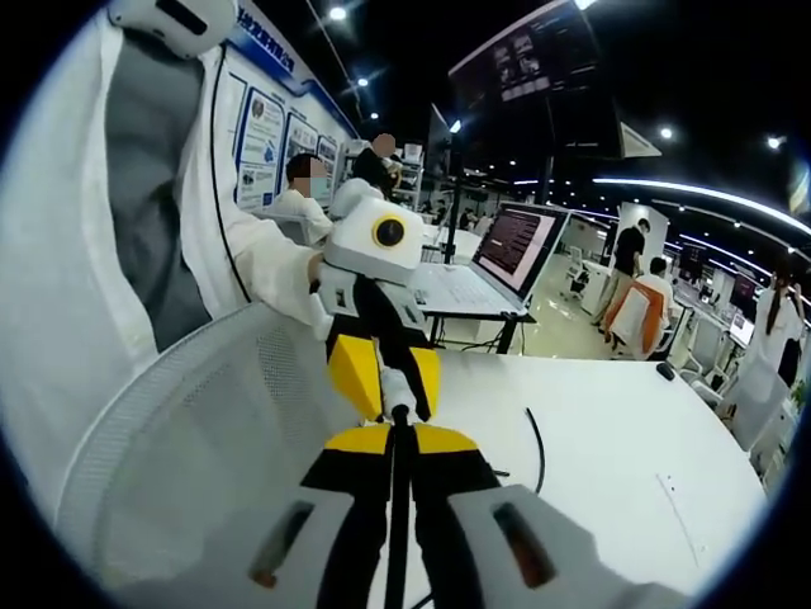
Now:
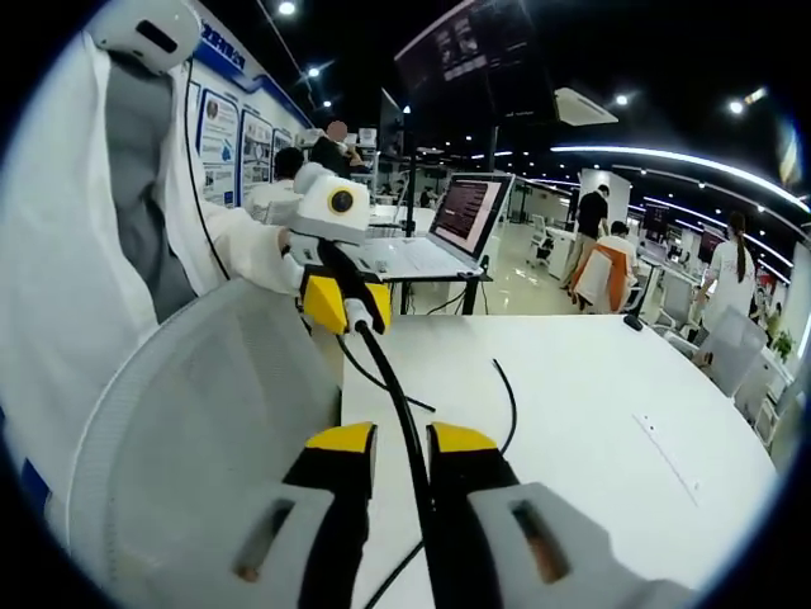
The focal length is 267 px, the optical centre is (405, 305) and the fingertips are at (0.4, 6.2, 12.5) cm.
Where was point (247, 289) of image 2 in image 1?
[269, 316]
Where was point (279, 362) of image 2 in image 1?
[298, 399]
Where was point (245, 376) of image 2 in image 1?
[258, 414]
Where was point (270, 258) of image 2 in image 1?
[297, 285]
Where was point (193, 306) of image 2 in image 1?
[204, 331]
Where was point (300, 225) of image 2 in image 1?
[336, 256]
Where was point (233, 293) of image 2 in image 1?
[253, 320]
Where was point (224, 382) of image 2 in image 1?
[234, 420]
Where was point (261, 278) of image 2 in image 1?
[286, 305]
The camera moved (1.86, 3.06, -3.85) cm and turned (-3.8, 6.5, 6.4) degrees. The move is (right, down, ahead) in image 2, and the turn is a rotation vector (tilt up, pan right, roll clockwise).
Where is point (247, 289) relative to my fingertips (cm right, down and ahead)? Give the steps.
In image 1: (269, 316)
Lens distortion: too large to triangulate
Depth by eye ≈ 28.2 cm
Right of the camera ≈ -19.0 cm
Down from the camera ≈ -1.9 cm
From the fingertips = (right, down, depth) - fingertips = (-19.0, -1.9, 28.2) - (0.4, 6.2, 12.5) = (-19.4, -8.1, 15.7) cm
Between the fingers? no
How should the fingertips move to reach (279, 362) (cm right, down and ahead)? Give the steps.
In image 1: (298, 399)
Lens distortion: too large to triangulate
Depth by eye ≈ 30.8 cm
Right of the camera ≈ -16.0 cm
Down from the camera ≈ 7.2 cm
From the fingertips = (right, down, depth) - fingertips = (-16.0, 7.2, 30.8) - (0.4, 6.2, 12.5) = (-16.4, 1.0, 18.3) cm
Between the fingers? no
